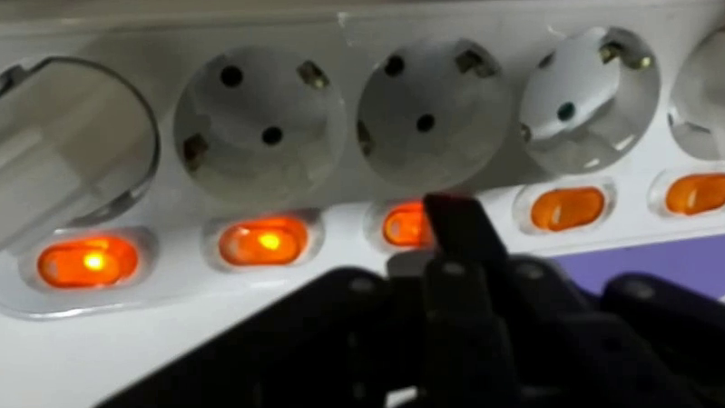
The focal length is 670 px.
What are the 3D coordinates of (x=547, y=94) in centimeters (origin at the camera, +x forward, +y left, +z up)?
(18.6, -5.1, 3.0)

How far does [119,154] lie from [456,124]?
0.288 feet

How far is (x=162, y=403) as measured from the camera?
0.296 feet

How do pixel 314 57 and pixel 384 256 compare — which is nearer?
pixel 314 57

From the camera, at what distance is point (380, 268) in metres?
0.180

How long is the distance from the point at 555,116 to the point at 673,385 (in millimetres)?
110

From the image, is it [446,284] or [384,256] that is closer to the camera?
[446,284]

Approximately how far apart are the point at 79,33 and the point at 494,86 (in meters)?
0.098

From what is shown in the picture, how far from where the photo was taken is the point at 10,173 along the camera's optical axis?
4.84 inches

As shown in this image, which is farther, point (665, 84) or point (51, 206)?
point (665, 84)

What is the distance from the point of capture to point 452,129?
0.179m

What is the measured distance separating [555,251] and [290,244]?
7.8 centimetres

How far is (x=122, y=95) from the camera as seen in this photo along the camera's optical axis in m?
0.137

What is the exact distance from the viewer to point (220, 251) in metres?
0.165

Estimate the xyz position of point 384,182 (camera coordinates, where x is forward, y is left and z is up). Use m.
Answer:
(0.167, -0.005, 0.006)

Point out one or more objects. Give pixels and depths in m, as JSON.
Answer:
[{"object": "white plug", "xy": [15, 192], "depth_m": 0.124}]

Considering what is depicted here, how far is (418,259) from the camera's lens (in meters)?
0.157

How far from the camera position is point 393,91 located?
0.174 m
